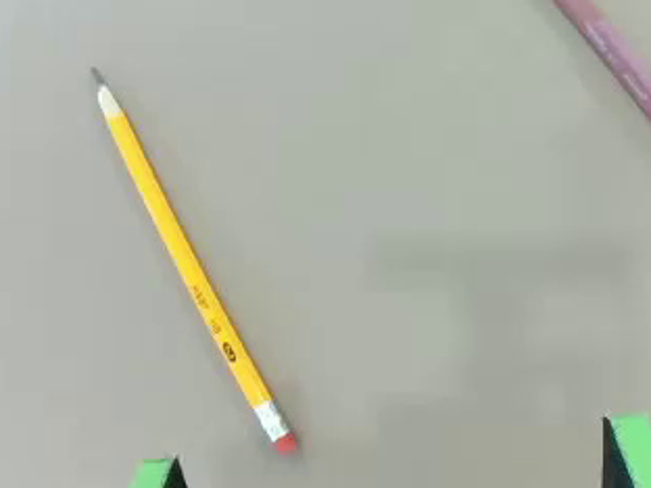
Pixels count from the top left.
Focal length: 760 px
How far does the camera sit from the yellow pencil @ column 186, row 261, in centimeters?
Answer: The yellow pencil @ column 186, row 261 sits about 26.3 cm away.
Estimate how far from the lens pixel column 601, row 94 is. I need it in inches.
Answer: Somewhere near 9.5 in.
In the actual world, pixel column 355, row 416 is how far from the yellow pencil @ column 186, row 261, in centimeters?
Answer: Estimated: 7.9 cm.
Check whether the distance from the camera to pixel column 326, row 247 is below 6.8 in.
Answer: no
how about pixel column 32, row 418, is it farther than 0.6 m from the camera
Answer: no
